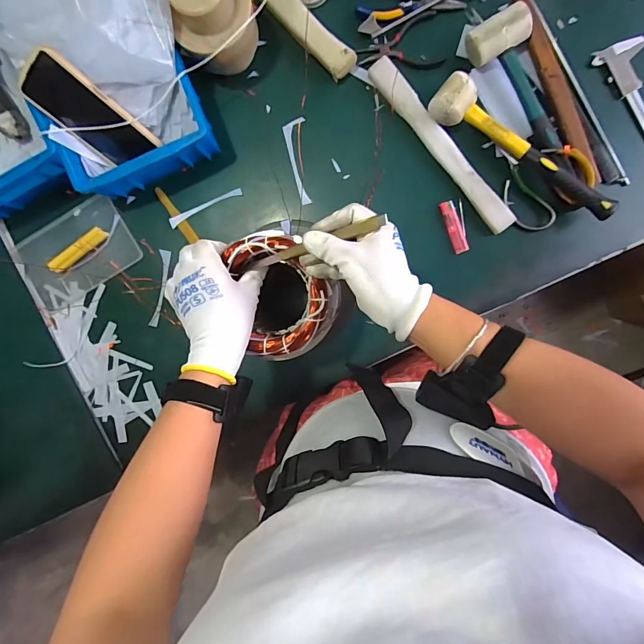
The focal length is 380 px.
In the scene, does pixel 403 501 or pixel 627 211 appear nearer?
pixel 403 501

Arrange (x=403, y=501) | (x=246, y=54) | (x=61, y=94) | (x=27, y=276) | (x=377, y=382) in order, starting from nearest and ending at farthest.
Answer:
(x=403, y=501) → (x=377, y=382) → (x=61, y=94) → (x=246, y=54) → (x=27, y=276)

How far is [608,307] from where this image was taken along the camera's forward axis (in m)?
1.240

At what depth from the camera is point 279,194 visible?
0.580 metres

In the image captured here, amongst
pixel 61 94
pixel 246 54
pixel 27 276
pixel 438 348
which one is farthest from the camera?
pixel 27 276

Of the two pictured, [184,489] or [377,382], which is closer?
[184,489]

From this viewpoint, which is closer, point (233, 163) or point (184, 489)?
point (184, 489)

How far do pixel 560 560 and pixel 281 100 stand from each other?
0.614 meters

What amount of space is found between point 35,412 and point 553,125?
95.8cm

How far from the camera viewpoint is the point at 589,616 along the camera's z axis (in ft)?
0.504

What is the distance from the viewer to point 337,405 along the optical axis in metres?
0.400

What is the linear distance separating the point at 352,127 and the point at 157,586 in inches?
22.66

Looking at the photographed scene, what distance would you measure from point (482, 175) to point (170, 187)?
1.551 feet

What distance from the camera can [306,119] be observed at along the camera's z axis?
563 mm

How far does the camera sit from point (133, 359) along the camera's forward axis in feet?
2.051

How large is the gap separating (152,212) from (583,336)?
59.43 inches

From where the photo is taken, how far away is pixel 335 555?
0.199 meters

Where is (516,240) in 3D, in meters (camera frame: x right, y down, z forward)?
(0.289, -0.121, 0.555)

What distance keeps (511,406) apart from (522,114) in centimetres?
44.0

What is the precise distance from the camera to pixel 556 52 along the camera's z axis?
0.515 meters

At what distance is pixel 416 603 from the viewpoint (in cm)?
17.1

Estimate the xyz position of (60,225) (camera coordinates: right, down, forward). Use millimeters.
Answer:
(-411, -154, 612)

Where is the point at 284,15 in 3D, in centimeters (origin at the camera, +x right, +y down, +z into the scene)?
(-5.2, -43.2, 52.9)
